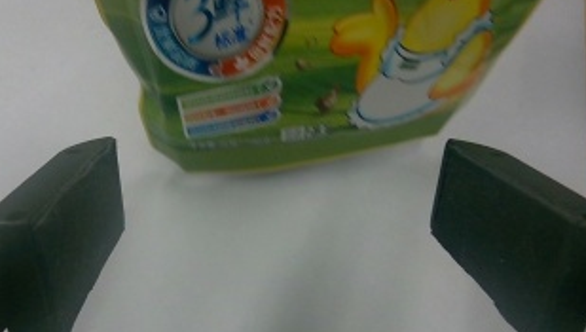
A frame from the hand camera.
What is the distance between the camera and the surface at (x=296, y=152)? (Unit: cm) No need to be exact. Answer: Approximately 16 cm.
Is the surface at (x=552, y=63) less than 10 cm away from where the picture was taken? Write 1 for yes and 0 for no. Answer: 0
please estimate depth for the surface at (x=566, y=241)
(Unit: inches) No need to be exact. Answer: The camera is 3 in from the surface at (x=566, y=241).
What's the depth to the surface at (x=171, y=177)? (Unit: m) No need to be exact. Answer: Roughly 0.19 m.
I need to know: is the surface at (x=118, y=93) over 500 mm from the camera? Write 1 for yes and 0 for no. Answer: 0
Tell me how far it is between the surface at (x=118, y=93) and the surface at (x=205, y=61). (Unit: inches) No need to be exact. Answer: Around 5 in, point to point.
